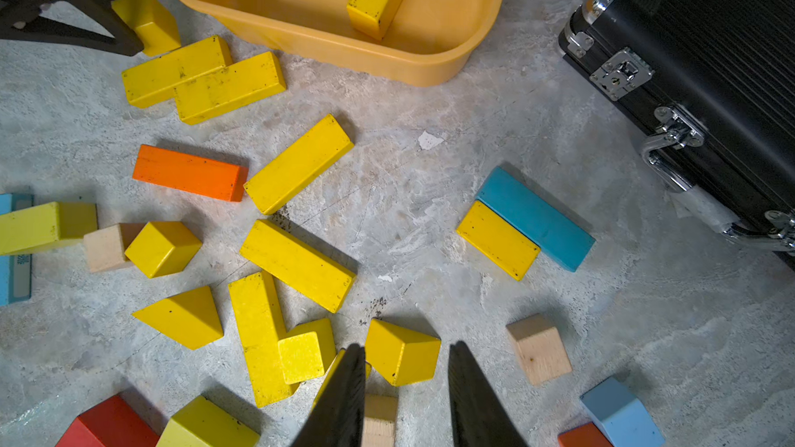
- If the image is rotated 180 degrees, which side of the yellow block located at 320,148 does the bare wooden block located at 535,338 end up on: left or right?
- Left
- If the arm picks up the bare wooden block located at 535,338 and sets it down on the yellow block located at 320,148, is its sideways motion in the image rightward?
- No
